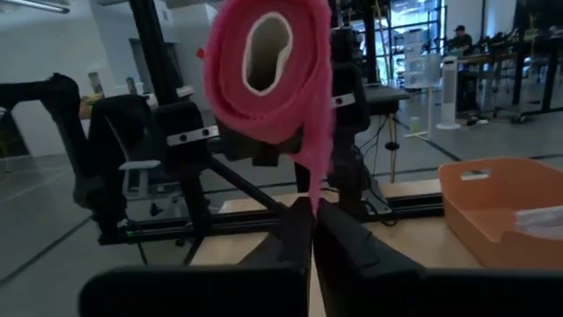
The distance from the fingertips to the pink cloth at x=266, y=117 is 0.040 meters.
